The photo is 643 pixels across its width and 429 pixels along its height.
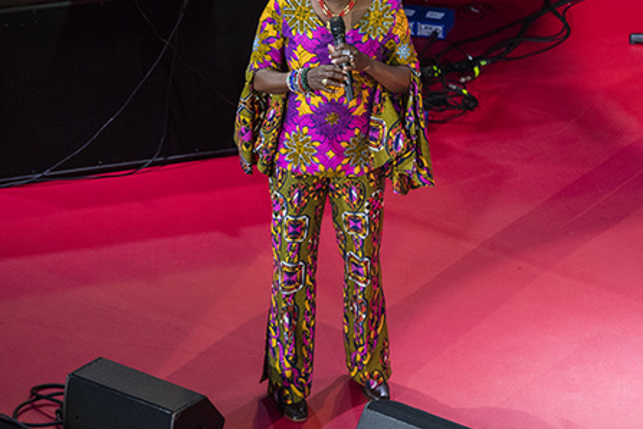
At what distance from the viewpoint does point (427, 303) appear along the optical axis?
10.6 metres

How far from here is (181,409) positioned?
841 centimetres

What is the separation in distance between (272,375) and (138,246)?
201cm

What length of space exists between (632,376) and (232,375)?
1.31 meters

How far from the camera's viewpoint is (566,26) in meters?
14.7

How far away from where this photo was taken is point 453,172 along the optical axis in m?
12.3

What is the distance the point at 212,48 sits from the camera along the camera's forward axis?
12193 mm

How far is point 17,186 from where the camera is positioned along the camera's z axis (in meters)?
12.1

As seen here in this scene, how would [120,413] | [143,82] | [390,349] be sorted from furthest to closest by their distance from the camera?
[143,82] → [390,349] → [120,413]

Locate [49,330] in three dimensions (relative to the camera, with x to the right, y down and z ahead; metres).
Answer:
(-0.93, 0.40, 10.29)

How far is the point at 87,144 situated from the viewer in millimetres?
12120

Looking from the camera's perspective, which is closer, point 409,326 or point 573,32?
point 409,326

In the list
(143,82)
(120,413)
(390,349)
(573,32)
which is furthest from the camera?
(573,32)

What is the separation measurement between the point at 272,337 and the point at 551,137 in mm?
3734

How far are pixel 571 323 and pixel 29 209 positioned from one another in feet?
8.07

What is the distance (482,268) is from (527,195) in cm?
100

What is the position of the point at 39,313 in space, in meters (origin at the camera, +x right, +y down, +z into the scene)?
(-0.98, 0.34, 10.49)

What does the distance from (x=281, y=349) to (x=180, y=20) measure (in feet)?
9.74

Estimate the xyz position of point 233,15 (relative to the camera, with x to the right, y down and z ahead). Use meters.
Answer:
(-0.36, -0.81, 12.15)

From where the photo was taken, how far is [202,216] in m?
11.7

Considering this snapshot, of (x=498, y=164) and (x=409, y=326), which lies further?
(x=498, y=164)

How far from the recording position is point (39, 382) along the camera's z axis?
976cm
